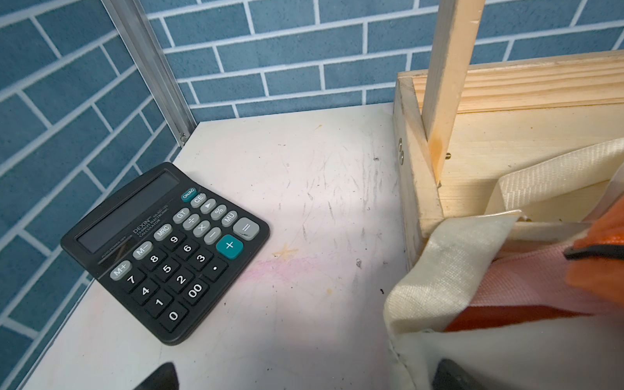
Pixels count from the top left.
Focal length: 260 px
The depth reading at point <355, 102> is 41.4 cm.
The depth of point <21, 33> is 26.0 cm.
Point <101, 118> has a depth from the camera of 33.2 cm.
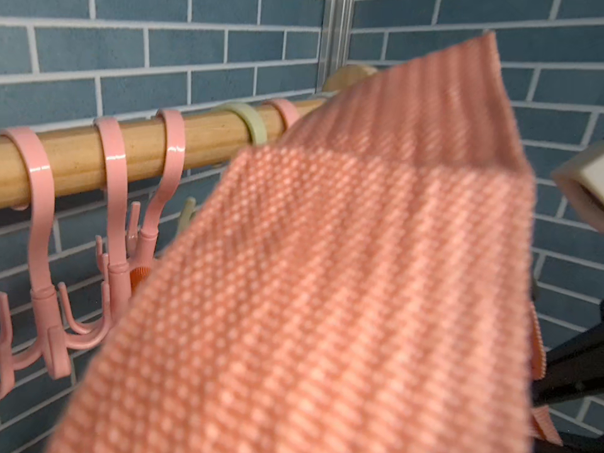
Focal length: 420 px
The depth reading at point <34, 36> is 31.7 cm.
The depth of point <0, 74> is 30.2 cm.
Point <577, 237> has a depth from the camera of 62.6 cm.
